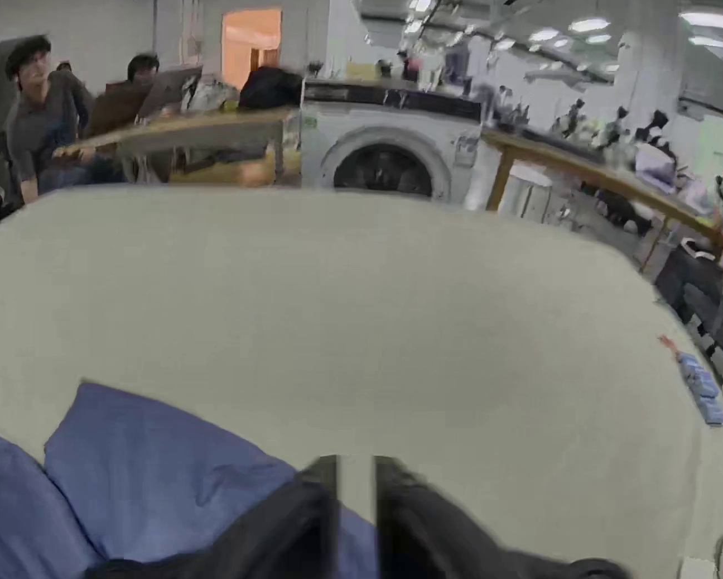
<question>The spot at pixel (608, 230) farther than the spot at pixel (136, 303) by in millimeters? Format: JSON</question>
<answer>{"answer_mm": 2333}</answer>
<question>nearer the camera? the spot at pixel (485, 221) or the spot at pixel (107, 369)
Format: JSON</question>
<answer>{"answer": "spot at pixel (107, 369)"}</answer>
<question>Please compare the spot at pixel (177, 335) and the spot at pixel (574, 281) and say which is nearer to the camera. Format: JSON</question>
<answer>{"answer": "spot at pixel (177, 335)"}</answer>
